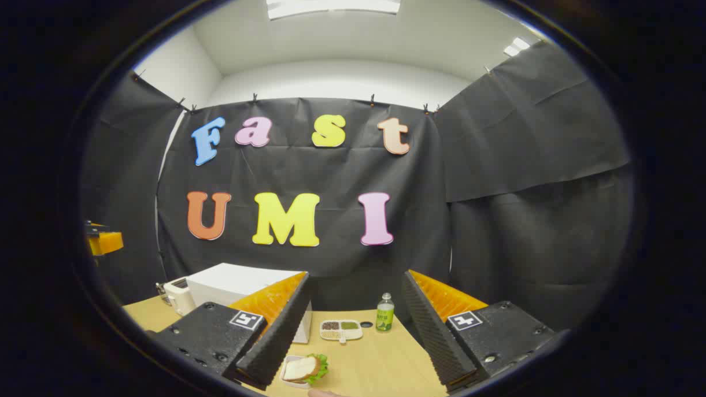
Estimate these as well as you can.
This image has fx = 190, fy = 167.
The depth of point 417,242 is 87.5 cm.
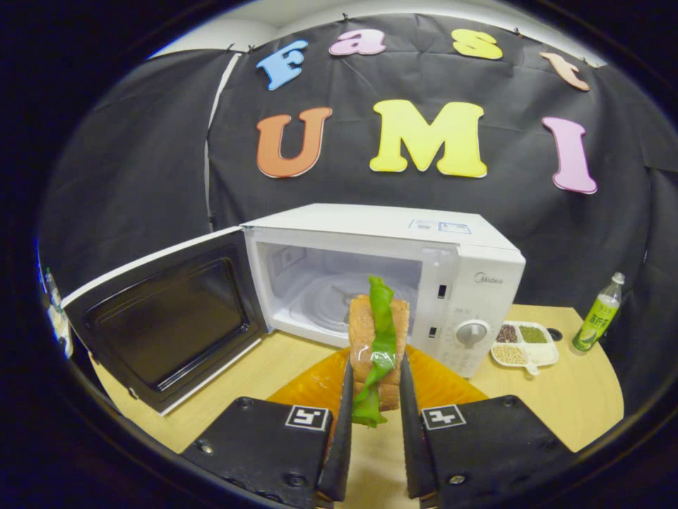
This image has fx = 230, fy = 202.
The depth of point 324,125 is 60.4 cm.
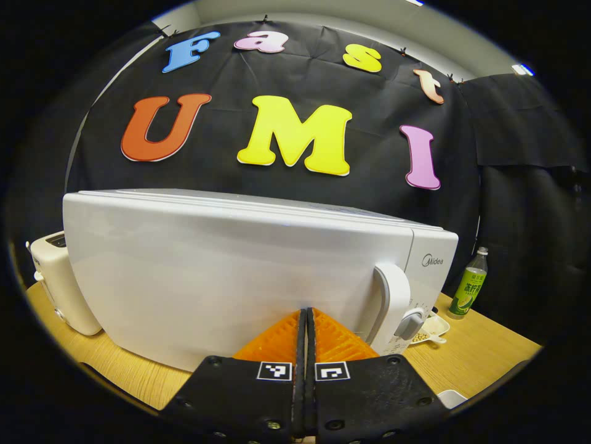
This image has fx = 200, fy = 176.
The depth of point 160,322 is 11.1 cm.
